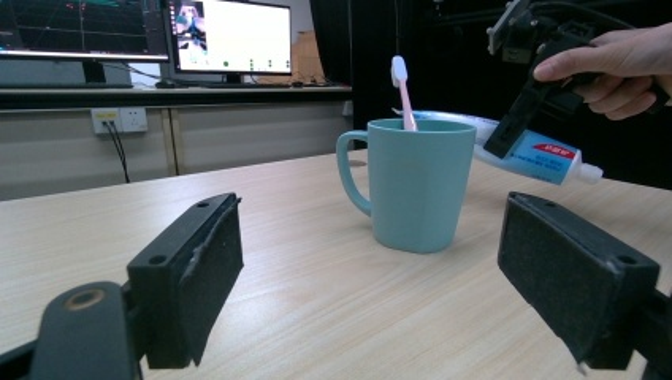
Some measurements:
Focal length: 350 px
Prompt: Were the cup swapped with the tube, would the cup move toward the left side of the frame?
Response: No

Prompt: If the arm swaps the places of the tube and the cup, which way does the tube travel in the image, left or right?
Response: Left

